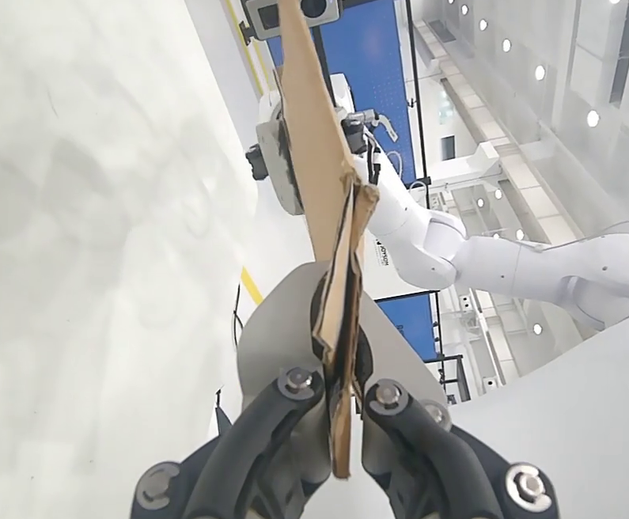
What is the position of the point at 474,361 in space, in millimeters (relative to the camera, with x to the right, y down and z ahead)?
(2220, 1406, 4994)

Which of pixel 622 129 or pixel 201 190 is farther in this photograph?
pixel 622 129

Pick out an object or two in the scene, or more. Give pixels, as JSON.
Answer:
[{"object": "carton", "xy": [316, 132]}]

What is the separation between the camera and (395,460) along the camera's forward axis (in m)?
0.081

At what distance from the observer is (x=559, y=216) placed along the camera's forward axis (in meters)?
5.282

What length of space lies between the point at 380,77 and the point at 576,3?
3.800m

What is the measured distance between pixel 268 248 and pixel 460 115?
5.577m

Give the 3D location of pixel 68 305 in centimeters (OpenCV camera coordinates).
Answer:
(-16.5, 3.1, 26.2)

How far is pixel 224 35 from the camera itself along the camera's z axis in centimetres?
258.2

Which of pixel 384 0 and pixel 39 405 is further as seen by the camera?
pixel 384 0

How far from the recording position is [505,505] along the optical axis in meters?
0.062

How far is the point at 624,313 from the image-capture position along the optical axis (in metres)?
0.464

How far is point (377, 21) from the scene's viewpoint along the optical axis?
264.2cm

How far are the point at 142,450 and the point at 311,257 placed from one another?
10.423 ft

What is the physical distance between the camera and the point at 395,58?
2786 millimetres

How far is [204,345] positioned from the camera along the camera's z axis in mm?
427

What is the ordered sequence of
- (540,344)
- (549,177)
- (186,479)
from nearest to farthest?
(186,479) → (540,344) → (549,177)

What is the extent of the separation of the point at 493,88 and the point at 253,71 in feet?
17.350
